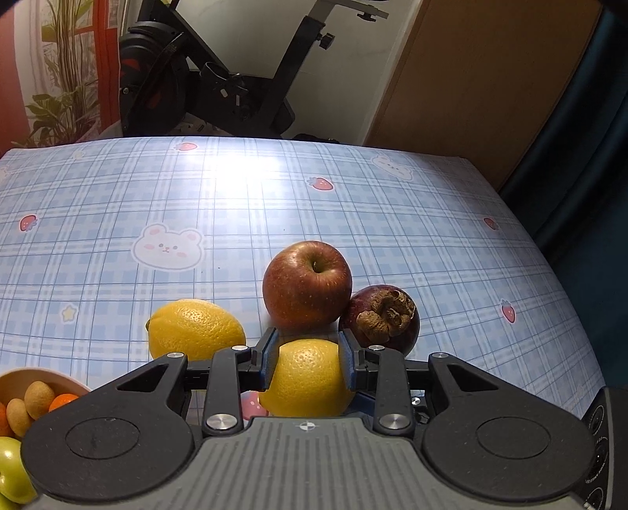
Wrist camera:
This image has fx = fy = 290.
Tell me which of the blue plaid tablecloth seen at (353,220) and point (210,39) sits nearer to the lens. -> blue plaid tablecloth seen at (353,220)
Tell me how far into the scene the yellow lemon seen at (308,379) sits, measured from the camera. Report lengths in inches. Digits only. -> 5.4
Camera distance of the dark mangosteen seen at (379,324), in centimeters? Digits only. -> 17.8
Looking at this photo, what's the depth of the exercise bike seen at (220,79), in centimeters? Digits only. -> 61.3
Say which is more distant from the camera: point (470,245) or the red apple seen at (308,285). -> point (470,245)
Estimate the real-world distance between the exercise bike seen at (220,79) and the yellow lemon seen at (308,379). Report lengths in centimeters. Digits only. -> 74.8
